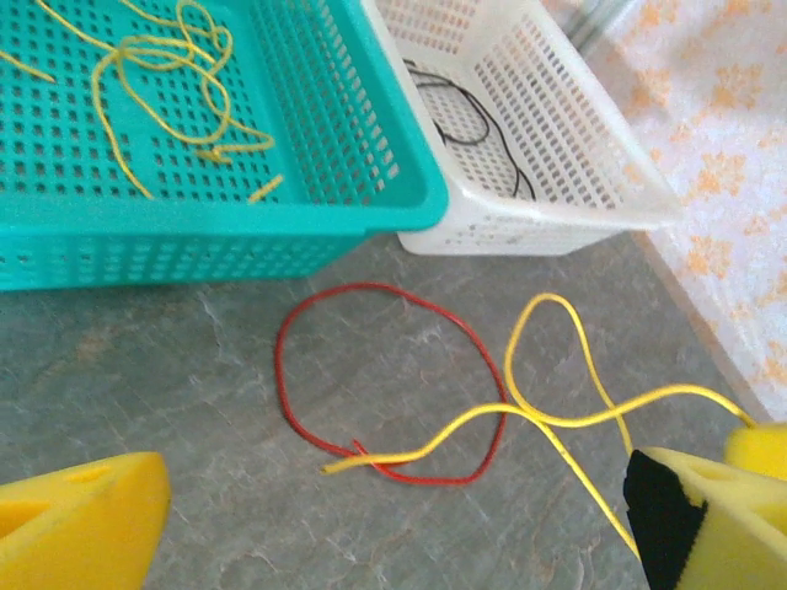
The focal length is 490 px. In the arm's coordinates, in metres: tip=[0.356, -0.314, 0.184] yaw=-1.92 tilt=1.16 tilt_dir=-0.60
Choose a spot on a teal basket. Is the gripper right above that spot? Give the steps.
Teal basket: at (310, 79)
Where the gripper would land: (211, 573)
Gap right in the picture ≈ -0.009 m (measured parallel to the ground, though from here the point appears right of the landing spot)
Gap up in the picture ≈ 0.301 m
Picture right, in the arm's axes = (cos(yaw), sin(yaw)) = (cos(-1.92), sin(-1.92)) = (-0.342, -0.940)
Picture up, in the arm's axes = (-sin(yaw), cos(yaw)) = (0.940, -0.342)
Move = gap right × picture right + gap up × picture up = -0.009 × (-0.342, -0.940) + 0.301 × (0.940, -0.342) = (0.286, -0.094) m
New position = tip + move = (0.356, -0.314) + (0.286, -0.094) = (0.642, -0.408) m
Length of the move = √(0.286² + (-0.094)²) = 0.301 m
Lined up (within 0.02 m)? 0.301 ≥ 0.02, so no
